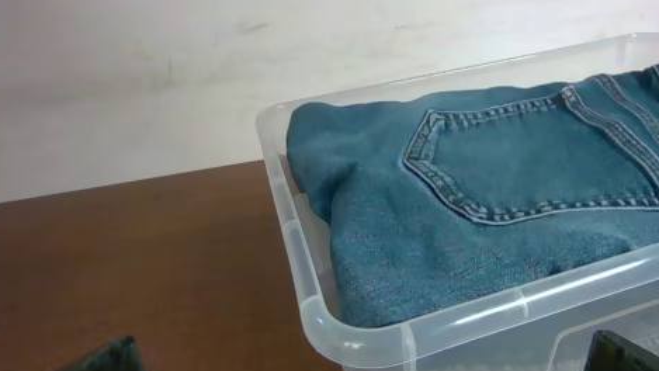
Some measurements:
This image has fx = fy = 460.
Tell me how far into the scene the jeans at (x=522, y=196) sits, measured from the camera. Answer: 26.4 centimetres.
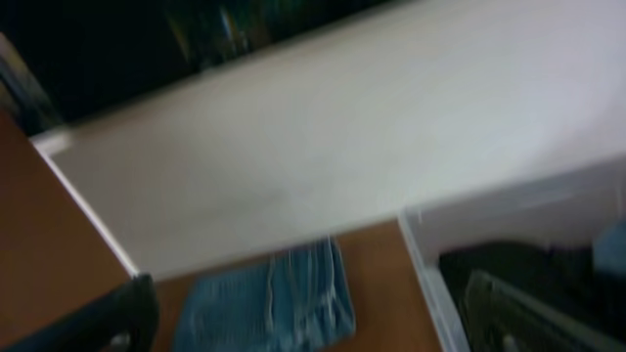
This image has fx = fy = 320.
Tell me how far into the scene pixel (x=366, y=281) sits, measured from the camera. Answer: 53.1 centimetres.
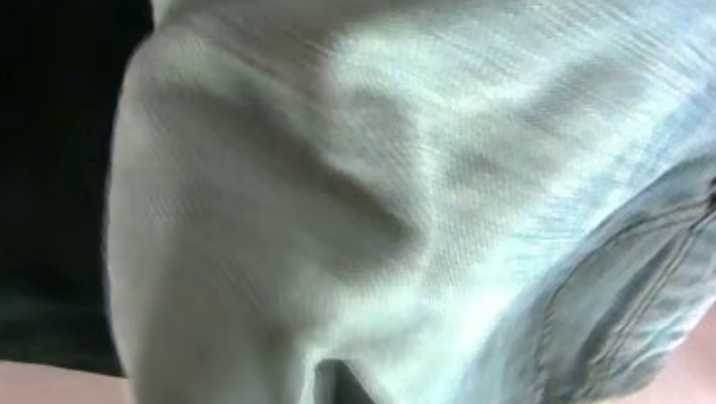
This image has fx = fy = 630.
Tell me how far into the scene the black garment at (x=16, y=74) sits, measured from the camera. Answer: 16.7 centimetres.
